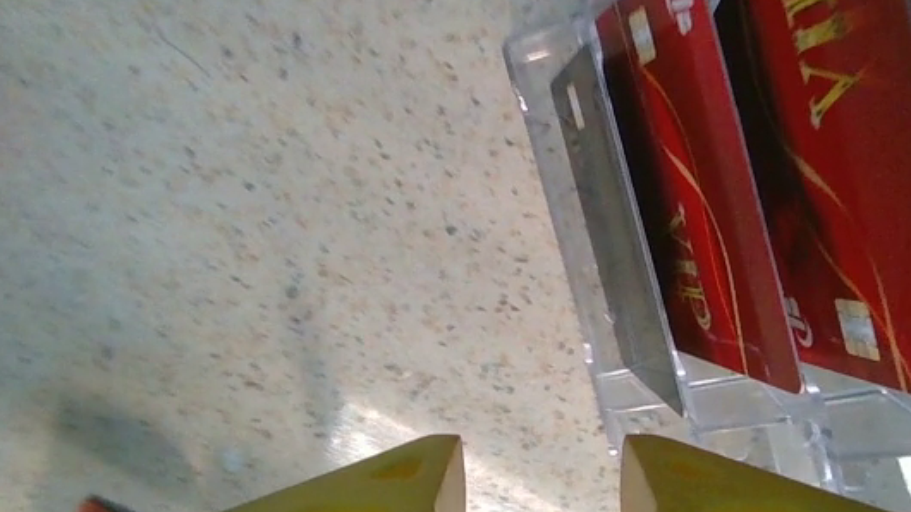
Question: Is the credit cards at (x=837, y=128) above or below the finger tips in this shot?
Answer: above

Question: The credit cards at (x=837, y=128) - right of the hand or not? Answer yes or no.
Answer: yes

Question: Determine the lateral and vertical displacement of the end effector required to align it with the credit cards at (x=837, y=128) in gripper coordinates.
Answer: right 4.9 cm, up 3.6 cm

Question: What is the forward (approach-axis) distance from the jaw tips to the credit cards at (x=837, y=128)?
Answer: 3.9 cm

